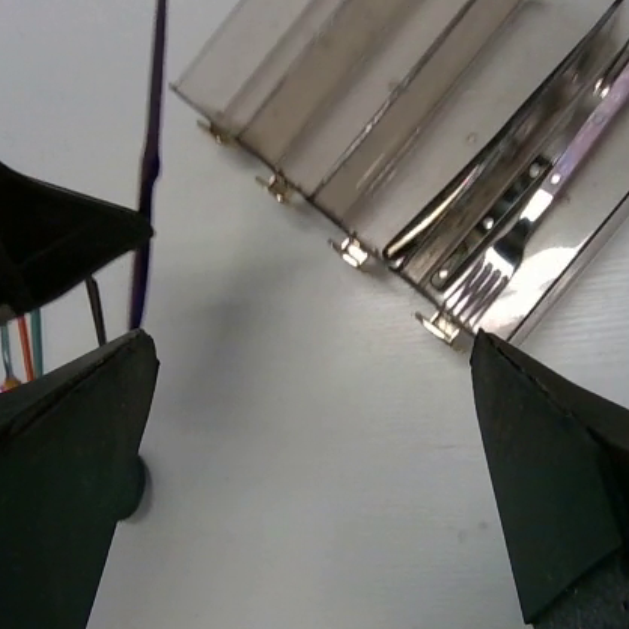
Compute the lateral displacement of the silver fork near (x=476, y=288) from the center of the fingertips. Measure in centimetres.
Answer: Best guess: 10.0cm right.
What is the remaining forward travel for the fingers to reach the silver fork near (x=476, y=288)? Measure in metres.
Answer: Estimated 0.170m.
